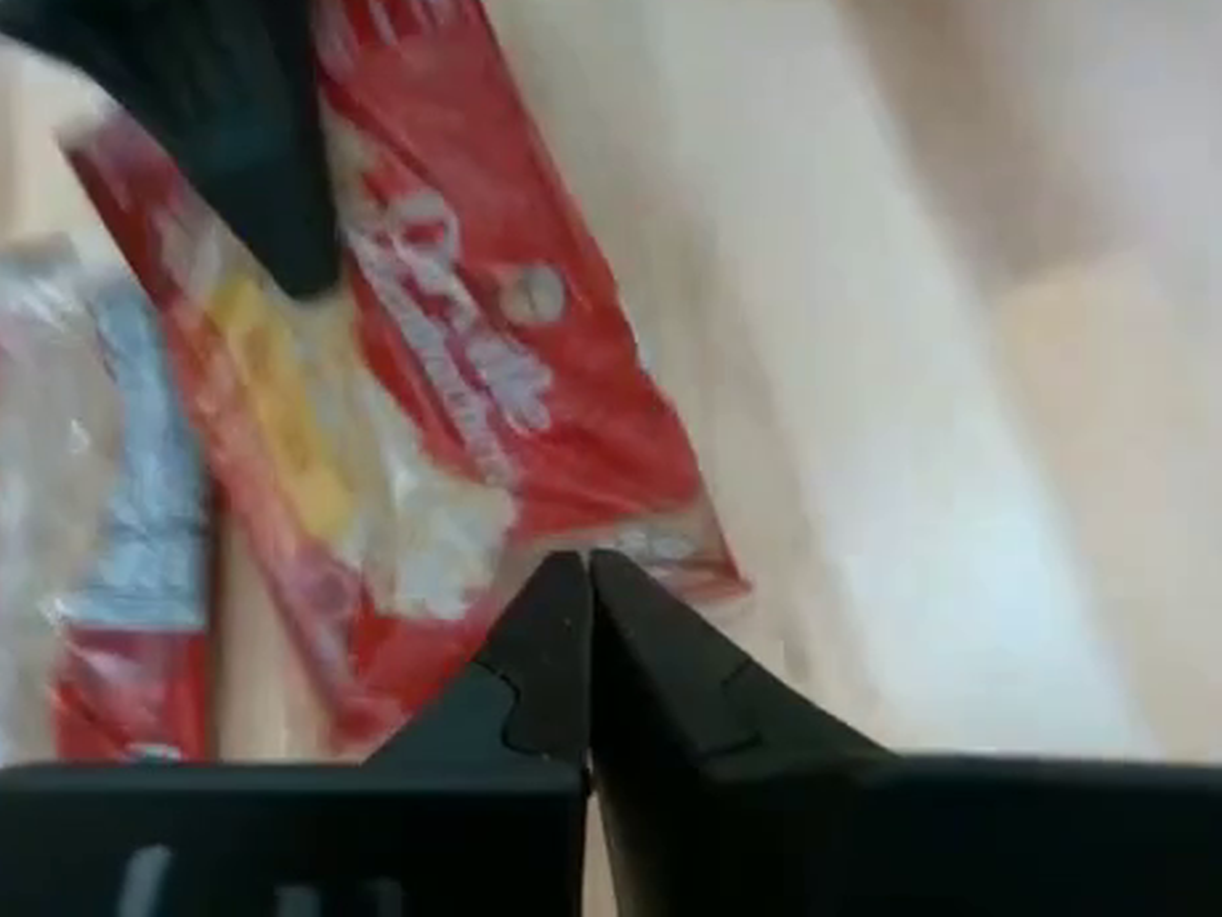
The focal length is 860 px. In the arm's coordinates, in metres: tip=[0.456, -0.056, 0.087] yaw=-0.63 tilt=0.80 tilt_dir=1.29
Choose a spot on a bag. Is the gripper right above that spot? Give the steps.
Bag: at (436, 415)
Where the gripper would land: (679, 673)
Offset right in the picture ~ -0.041 m
Offset up in the picture ~ 0.049 m
Picture right, in the arm's axes = (cos(yaw), sin(yaw)) = (cos(-0.63), sin(-0.63)) = (0.808, -0.589)
Picture up, in the arm's axes = (-sin(yaw), cos(yaw)) = (0.589, 0.808)
Move = offset right * picture right + offset up * picture up = -0.041 * (0.808, -0.589) + 0.049 * (0.589, 0.808) = (-0.004, 0.064) m
Goal = tip + move = (0.456, -0.056) + (-0.004, 0.064) = (0.452, 0.008) m
Distance to move = sqrt((-0.004)**2 + 0.064**2) = 0.064 m
Lined up (within 0.02 m)? 0.064 >= 0.02, so no
